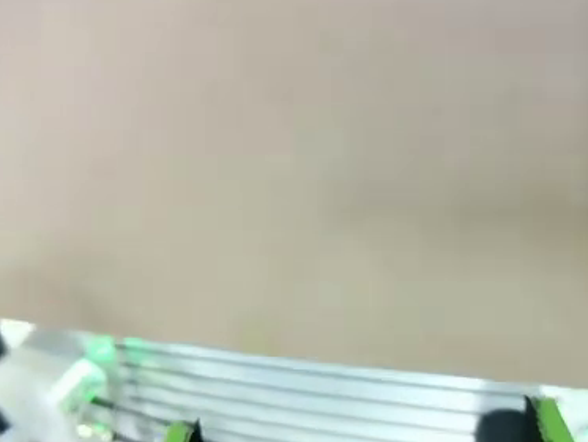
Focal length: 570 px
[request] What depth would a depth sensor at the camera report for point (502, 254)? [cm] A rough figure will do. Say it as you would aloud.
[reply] thirty-eight centimetres
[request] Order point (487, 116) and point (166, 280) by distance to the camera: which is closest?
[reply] point (487, 116)
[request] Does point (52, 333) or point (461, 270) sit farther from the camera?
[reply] point (52, 333)
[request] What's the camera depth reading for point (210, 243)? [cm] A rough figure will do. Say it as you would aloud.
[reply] forty-seven centimetres
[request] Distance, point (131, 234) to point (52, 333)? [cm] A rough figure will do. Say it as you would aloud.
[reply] thirty-eight centimetres
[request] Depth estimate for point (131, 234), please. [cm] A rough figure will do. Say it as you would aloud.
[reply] fifty centimetres
